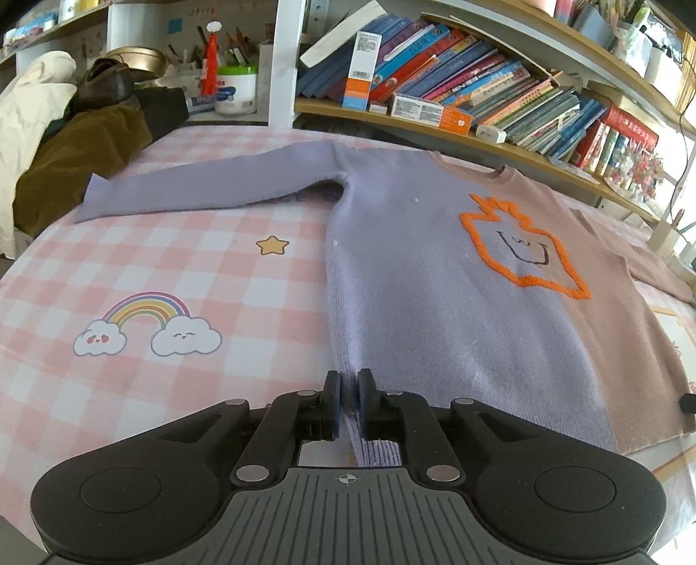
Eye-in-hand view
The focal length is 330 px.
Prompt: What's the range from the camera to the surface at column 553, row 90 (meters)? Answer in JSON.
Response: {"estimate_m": 0.460}

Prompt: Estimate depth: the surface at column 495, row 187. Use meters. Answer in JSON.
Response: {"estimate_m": 0.411}

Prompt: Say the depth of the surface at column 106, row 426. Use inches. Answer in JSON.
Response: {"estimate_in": 4.9}

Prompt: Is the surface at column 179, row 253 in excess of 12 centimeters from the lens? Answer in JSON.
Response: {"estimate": true}

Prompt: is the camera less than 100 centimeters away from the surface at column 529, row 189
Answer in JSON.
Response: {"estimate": true}

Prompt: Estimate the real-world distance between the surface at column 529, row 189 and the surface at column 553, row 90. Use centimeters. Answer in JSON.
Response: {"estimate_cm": 30.2}

